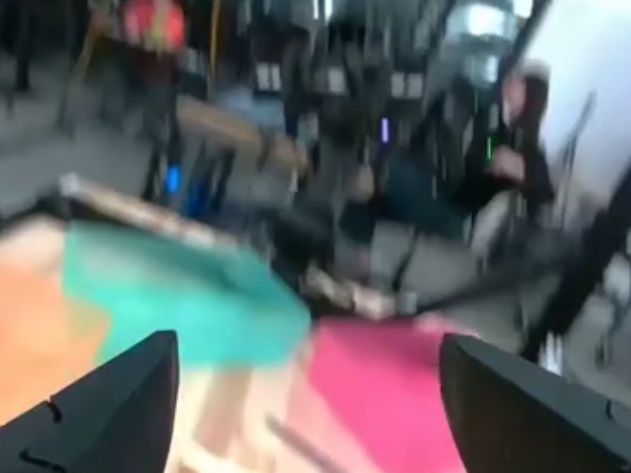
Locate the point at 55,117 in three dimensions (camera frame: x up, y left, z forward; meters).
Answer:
(0.939, 2.045, 4.202)

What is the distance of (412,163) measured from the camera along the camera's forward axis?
246.9 centimetres

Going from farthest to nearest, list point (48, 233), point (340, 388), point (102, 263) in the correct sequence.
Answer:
point (48, 233), point (102, 263), point (340, 388)

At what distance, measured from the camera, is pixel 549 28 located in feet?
15.298

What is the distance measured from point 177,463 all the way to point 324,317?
379 millimetres

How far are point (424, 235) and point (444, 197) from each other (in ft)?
0.691

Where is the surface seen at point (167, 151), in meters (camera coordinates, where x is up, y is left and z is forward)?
(0.433, 0.764, 2.796)

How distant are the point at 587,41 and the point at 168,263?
4.764 metres

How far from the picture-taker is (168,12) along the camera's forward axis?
14.074 feet

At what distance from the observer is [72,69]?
4.379 metres

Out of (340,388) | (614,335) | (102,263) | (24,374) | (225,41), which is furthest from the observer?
(225,41)

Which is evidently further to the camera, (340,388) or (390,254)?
(390,254)

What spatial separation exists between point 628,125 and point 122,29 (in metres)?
4.018

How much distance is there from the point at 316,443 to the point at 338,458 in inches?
1.02

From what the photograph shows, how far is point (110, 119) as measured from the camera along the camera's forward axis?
4510 mm

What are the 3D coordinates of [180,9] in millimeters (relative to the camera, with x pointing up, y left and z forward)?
(1774, 1060, 4308)

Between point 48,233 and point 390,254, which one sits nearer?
point 48,233

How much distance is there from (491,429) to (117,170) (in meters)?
3.845

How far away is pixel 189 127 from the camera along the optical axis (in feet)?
6.681

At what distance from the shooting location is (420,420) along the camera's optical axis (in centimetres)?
64.2

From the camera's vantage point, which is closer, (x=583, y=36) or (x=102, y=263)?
(x=102, y=263)

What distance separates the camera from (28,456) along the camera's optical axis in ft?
0.185

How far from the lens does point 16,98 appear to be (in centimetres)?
420.6
